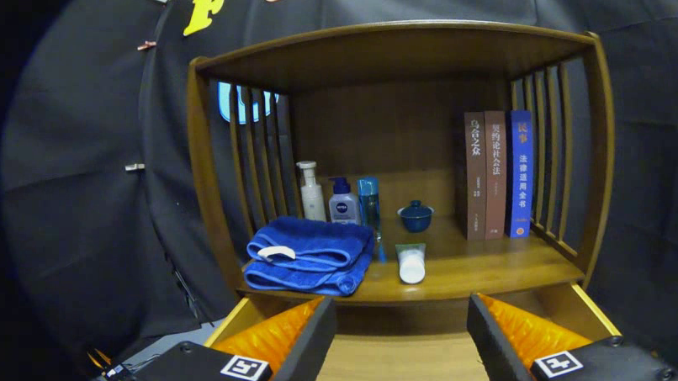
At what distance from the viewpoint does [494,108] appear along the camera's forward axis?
21.02 inches

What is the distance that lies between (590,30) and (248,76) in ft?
3.730

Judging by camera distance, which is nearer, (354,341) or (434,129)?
(354,341)

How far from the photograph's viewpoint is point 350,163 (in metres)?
0.648

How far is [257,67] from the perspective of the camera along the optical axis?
364 mm

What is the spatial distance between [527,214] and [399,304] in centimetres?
30.9

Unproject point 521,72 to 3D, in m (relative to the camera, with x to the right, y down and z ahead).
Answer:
(0.339, -0.272, 0.404)

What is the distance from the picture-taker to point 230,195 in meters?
1.127

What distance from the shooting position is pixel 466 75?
1.566ft

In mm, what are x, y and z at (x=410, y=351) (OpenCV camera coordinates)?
(92, 281, 338)

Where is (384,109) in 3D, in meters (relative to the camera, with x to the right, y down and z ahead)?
(0.098, -0.212, 0.597)

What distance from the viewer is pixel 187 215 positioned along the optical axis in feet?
3.947

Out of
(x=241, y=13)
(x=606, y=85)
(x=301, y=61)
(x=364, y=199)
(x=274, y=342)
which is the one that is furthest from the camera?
(x=241, y=13)

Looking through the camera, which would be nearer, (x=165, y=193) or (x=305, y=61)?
(x=305, y=61)

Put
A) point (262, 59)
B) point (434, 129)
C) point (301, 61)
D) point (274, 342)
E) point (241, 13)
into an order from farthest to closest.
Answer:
1. point (241, 13)
2. point (434, 129)
3. point (301, 61)
4. point (262, 59)
5. point (274, 342)

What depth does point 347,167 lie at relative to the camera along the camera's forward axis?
0.652 metres

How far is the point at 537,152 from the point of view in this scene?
40.5 cm

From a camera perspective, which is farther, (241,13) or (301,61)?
(241,13)

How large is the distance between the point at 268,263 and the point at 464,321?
12.97 inches

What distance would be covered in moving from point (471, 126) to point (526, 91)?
0.172 meters

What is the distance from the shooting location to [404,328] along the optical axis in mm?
392

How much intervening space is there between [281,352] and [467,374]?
340mm

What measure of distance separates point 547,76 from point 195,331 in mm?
2046
